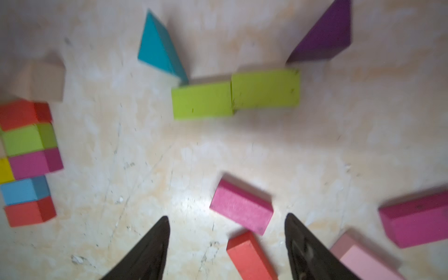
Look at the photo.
To avoid crossing, the arm entering from the image's left edge should take which object, the magenta block @ x=237, y=204 or the purple triangle @ x=327, y=39?
=> the magenta block
A horizontal scan of the image sees the magenta block @ x=237, y=204 before the purple triangle @ x=327, y=39. At which edge, left or right, does the scan finish?
=> right
Scanning the photo bottom row first and moving up, which gets encountered earlier, the purple triangle @ x=327, y=39 or the magenta block @ x=237, y=204?
=> the magenta block
If you crop this photo from the bottom edge upward, is the magenta block @ x=237, y=204 the last of the two to be cut away, compared with the purple triangle @ x=327, y=39?
=> no
